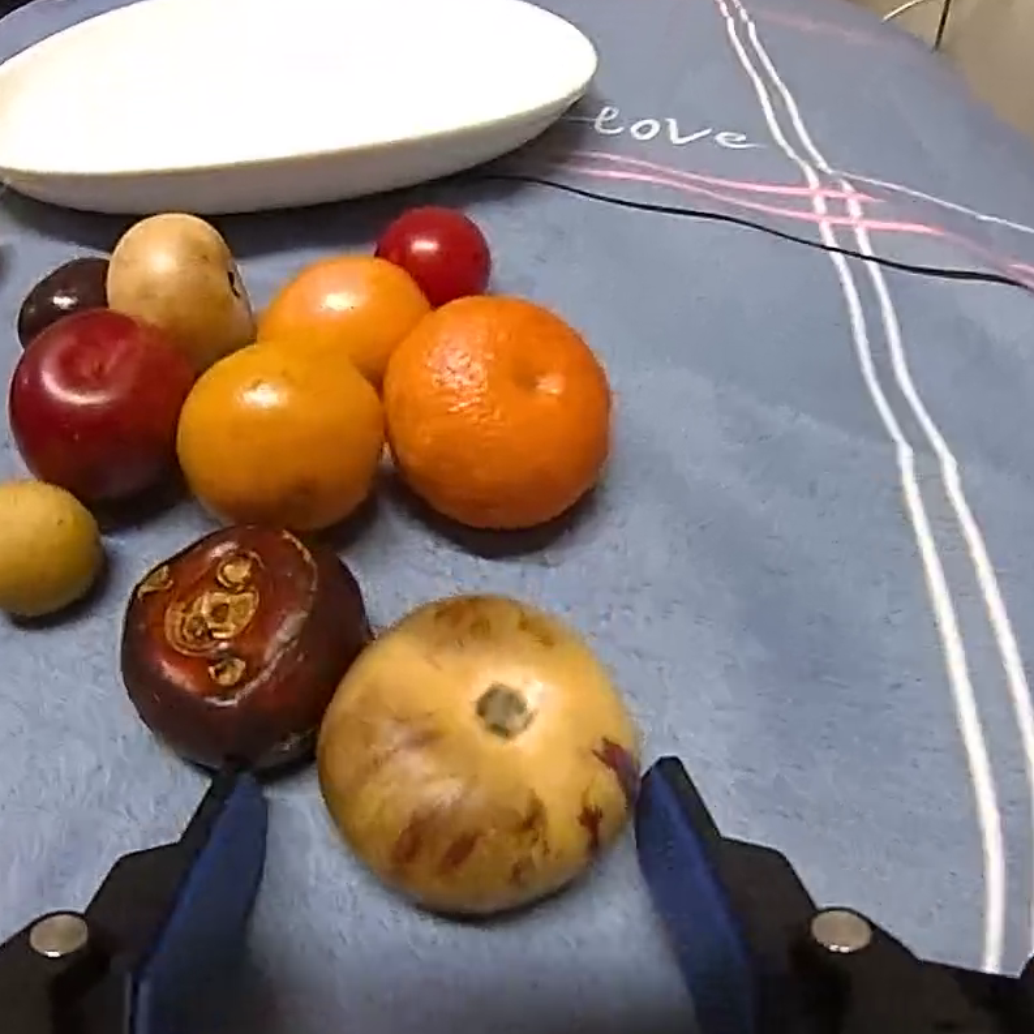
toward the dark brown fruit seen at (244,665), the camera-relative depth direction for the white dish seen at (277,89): closer
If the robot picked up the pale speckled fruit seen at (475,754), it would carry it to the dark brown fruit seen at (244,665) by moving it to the left in the frame.
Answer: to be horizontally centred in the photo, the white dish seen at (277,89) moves right.
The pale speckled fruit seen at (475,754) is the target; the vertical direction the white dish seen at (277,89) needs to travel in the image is down.
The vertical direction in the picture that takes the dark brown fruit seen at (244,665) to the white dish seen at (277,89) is up.
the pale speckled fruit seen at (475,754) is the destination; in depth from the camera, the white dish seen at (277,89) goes closer
